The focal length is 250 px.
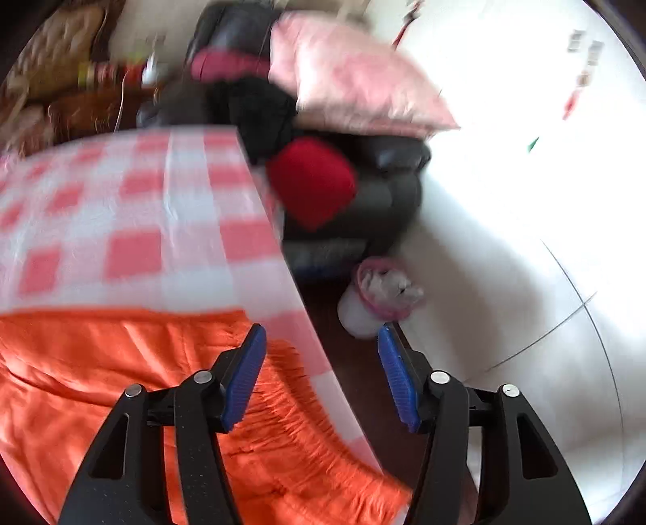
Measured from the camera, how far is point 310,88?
495mm

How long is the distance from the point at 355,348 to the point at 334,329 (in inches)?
4.29

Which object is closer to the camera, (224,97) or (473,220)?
(224,97)

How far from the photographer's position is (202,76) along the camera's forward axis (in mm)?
593

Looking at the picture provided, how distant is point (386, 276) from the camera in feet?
2.79

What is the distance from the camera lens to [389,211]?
0.77 metres

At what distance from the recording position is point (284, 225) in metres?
0.64

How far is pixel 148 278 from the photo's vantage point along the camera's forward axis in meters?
0.17

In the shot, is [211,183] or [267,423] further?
[211,183]

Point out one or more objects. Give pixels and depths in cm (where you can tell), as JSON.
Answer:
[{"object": "small bin", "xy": [380, 295], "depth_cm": 79.7}, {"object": "checked cloth", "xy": [121, 226], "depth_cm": 18.4}, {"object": "black sofa", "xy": [380, 190], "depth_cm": 71.5}, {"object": "pants", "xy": [101, 376]}]

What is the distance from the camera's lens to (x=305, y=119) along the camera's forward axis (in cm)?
59.6

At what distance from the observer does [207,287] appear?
0.18m

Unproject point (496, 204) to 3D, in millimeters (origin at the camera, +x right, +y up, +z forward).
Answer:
(522, 194, 605)

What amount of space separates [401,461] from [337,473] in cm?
85.5

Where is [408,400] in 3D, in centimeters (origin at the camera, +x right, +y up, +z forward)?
(2.7, -4.2, 6.9)

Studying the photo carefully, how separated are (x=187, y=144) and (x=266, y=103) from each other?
0.31 m

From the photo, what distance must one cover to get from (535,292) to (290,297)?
70.5 cm

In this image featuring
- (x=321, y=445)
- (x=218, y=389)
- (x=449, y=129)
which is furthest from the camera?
(x=449, y=129)
